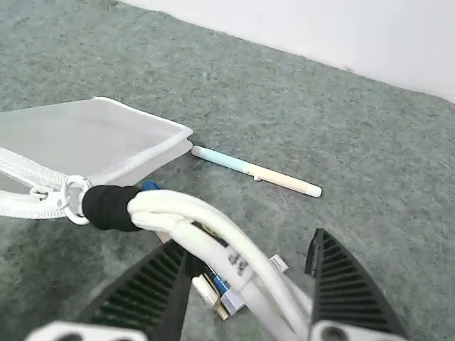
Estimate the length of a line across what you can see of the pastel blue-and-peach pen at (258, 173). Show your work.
Real size ≈ 15.0 cm
Opposite edges: (191, 150), (320, 194)
Size in pixels = sqrt((320 - 191)^2 + (194 - 150)^2) = 136 px
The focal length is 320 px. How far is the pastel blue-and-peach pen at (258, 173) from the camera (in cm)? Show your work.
Depth = focal length * real size / size in pixels = 320 * 15.0 / 136 = 35.3 cm
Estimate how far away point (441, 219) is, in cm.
34.6
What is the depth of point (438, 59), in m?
0.466
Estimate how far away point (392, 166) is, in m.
0.385
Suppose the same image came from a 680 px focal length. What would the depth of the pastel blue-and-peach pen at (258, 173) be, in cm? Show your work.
Depth = focal length * real size / size in pixels = 680 * 15.0 / 136 = 75.0 cm
